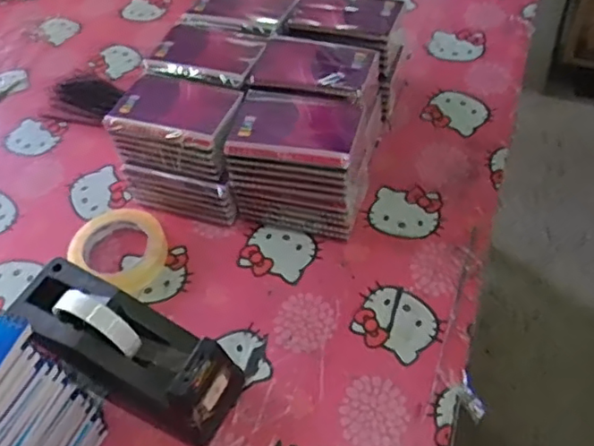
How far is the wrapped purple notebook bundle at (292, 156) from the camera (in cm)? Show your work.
Edge pixels: (223, 148), (374, 148)
Physical size ≈ 16.8 cm
Apparent size = 374 - 223 = 151 px
Focal length ≈ 610 px
Depth = focal length * physical size / apparent size = 610 * 16.8 / 151 = 67.9 cm
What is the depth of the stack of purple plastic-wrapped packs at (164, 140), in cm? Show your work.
Edge pixels: (174, 77), (174, 213)
Physical size ≈ 15.9 cm
Apparent size = 213 - 77 = 136 px
Depth = focal length * physical size / apparent size = 610 * 15.9 / 136 = 71.3 cm
